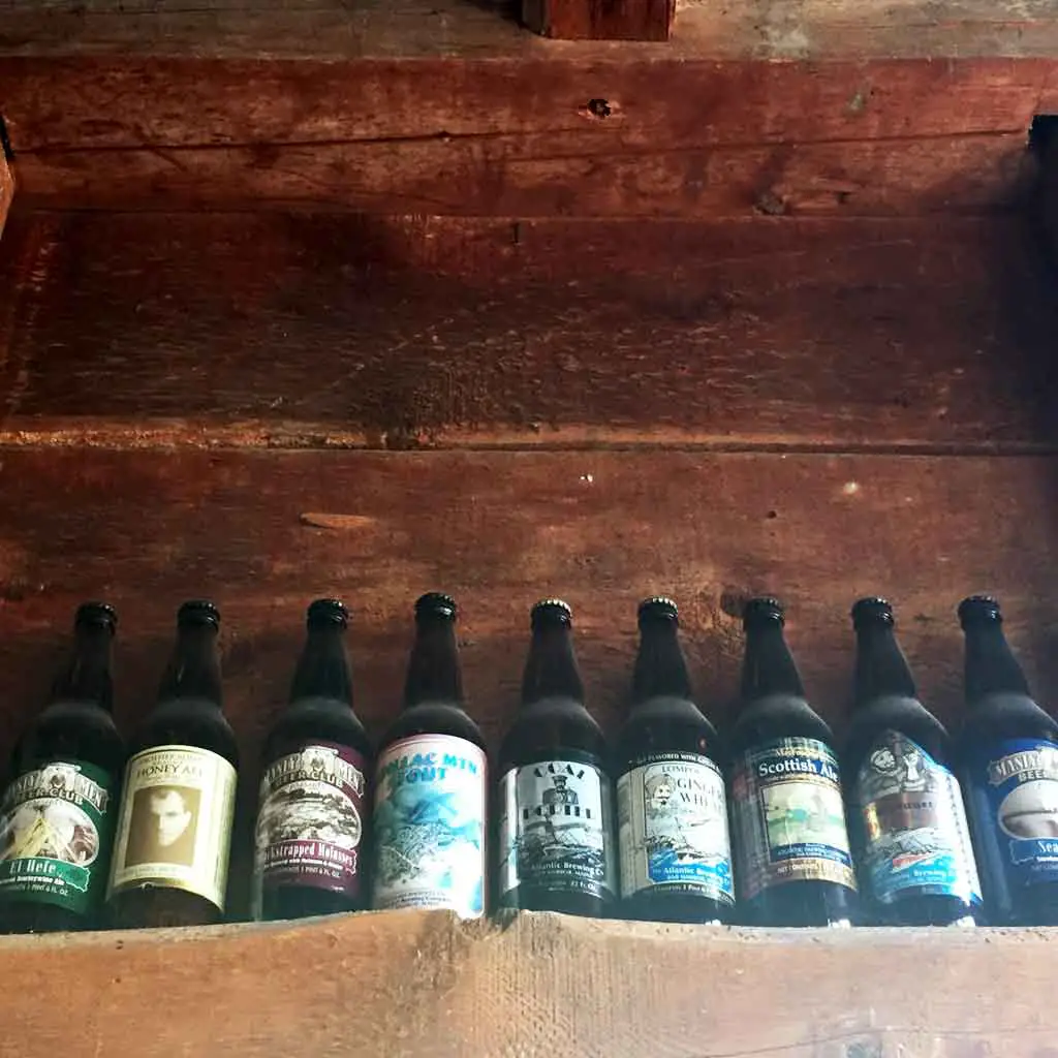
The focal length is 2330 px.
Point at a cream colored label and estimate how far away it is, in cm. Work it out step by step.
Pixel: (176, 822)
Endpoints: (167, 888), (184, 746)
Span in the image = sqrt((184 - 167)^2 + (888 - 746)^2) = 143 px
True span ≈ 9.1 cm
Distance = focal length * true span / span in the image = 2330 * 9.1 / 143 = 148.3 cm
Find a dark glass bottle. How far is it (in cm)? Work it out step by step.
Pixel: (785, 792)
Endpoints: (759, 599), (804, 923)
Span in the image = sqrt((804 - 759)^2 + (923 - 599)^2) = 327 px
True span ≈ 21.3 cm
Distance = focal length * true span / span in the image = 2330 * 21.3 / 327 = 151.8 cm
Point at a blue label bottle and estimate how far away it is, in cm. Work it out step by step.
Pixel: (902, 792)
Endpoints: (868, 599), (928, 923)
Span in the image = sqrt((928 - 868)^2 + (923 - 599)^2) = 330 px
True span ≈ 21.7 cm
Distance = focal length * true span / span in the image = 2330 * 21.7 / 330 = 153.2 cm
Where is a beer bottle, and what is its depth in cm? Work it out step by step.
Pixel: (177, 791)
Endpoints: (161, 925), (203, 601)
Span in the image = sqrt((203 - 161)^2 + (925 - 601)^2) = 327 px
True span ≈ 20.9 cm
Distance = focal length * true span / span in the image = 2330 * 20.9 / 327 = 148.9 cm
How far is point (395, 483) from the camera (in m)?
1.793
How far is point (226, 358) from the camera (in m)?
1.868
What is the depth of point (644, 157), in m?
1.887
